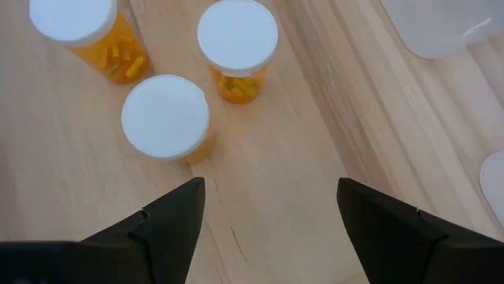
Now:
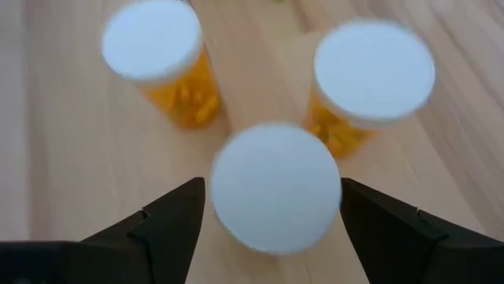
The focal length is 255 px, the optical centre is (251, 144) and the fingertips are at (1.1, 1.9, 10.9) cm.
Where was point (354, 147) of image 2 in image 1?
[251, 93]
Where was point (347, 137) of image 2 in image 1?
[244, 86]
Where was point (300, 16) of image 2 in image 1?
out of view
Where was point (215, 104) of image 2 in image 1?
[142, 62]
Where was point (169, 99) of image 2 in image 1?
[102, 60]
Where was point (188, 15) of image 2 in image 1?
out of view
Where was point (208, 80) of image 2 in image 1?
[133, 41]
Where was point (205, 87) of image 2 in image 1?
[131, 48]
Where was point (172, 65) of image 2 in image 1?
[97, 32]
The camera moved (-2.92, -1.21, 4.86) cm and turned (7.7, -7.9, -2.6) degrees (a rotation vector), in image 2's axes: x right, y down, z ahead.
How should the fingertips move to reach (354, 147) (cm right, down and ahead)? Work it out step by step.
Same point in image 1: (251, 93)
Lens distortion: small
Corrected for the turn = (251, 93) rotated by (-7.7, 7.9, 2.6) degrees = (288, 128)
Disparity in x = 288 - 354 = -66 px
Pixels from centre = 288 - 251 = 37 px
Depth = (focal length * move right - pixels from centre * move ahead) / disparity = (255 * (-2.92) - 37 * 4.86) / (-66) = (-744.6 - 179.82) / (-66) = -924.42 / (-66) = 14.0 cm
Right of the camera = (x - centre x) * depth / focal length = (354 - 251) * 14.0 / 255 = 5.7 cm
Down from the camera = (y - centre y) * depth / focal length = (147 - 144) * 14.0 / 255 = 0.2 cm
Offset = (right, down, depth) - fingertips = (5.7, 0.2, 14.0) - (1.1, 1.9, 10.9) = (4.6, -1.7, 3.1) cm
If I closed now, would that point be between the fingertips? no
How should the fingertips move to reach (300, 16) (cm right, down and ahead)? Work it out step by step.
Same point in image 1: out of view, so can't triangulate
Depth by eye ≈ 19.0 cm
Right of the camera = (x - centre x) * depth / focal length = (300 - 251) * 19.0 / 255 = 3.7 cm
Down from the camera = (y - centre y) * depth / focal length = (16 - 144) * 19.0 / 255 = -9.5 cm
Offset = (right, down, depth) - fingertips = (3.7, -9.5, 19.0) - (1.1, 1.9, 10.9) = (2.6, -11.4, 8.1) cm
If I closed now, would that point be between the fingertips? no
